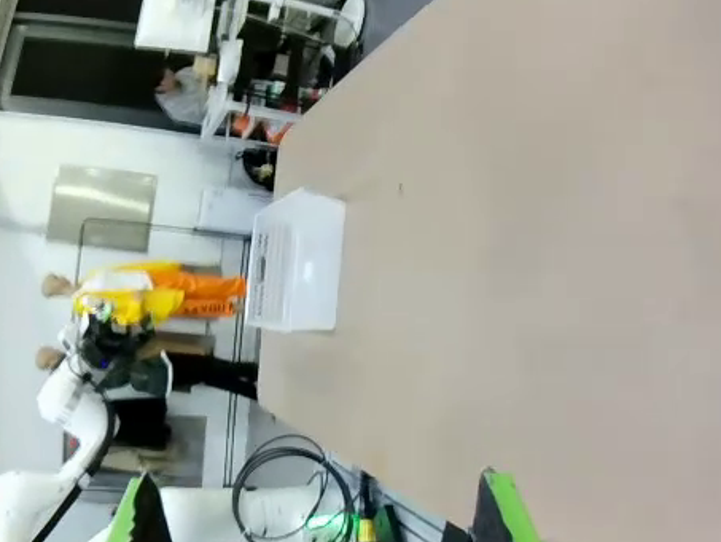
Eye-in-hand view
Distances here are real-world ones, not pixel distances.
Q: distance between the point at (662, 442) and the point at (167, 99)?
Answer:
4.11 m
In terms of depth, which comes first from the camera: the point at (35, 257) or the point at (575, 35)?
Answer:
The point at (575, 35)
What is the distance between the camera and the point at (662, 442)?
Answer:
0.33 m
Camera distance of the point at (167, 99)?
Answer:
3.89 m
Which has the larger depth value, the point at (29, 396) or the point at (358, 423)?
Answer:
The point at (29, 396)
Checking: how far is the point at (29, 396) from the point at (145, 51)?
Answer:
2.89 m
